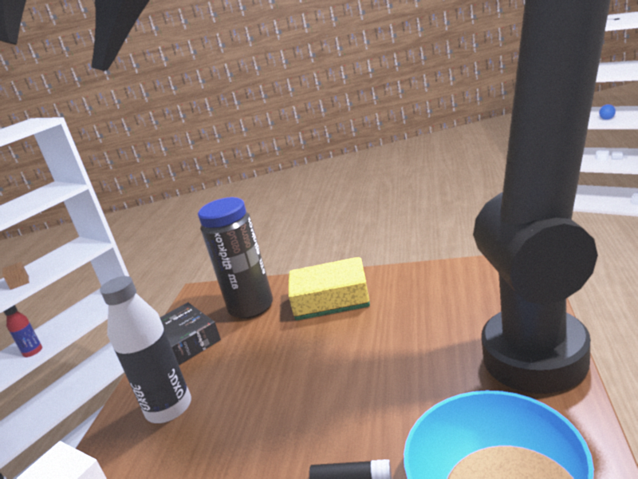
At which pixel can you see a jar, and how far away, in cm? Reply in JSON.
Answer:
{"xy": [235, 257], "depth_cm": 65.3}

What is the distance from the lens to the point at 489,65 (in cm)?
342.9

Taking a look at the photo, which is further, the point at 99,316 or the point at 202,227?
the point at 99,316

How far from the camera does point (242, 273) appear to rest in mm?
664

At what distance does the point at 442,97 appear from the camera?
346.6cm

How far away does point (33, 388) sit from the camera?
6.361 feet

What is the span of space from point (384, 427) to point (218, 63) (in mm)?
2991

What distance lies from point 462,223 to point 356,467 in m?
2.04

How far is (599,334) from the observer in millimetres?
1607

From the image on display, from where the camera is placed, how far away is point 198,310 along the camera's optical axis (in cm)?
68.4

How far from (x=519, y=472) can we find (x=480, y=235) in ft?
0.82

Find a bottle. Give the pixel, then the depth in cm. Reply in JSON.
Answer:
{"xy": [144, 352], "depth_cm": 52.3}

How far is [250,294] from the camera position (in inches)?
26.67

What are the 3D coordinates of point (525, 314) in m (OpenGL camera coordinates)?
(0.179, -0.064, -0.477)

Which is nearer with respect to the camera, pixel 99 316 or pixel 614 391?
pixel 614 391

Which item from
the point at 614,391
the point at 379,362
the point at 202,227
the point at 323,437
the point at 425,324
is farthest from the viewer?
the point at 614,391

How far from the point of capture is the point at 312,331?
64.6cm

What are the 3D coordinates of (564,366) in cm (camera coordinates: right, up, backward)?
(21.1, -10.9, -47.5)

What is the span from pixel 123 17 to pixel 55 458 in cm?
36.2
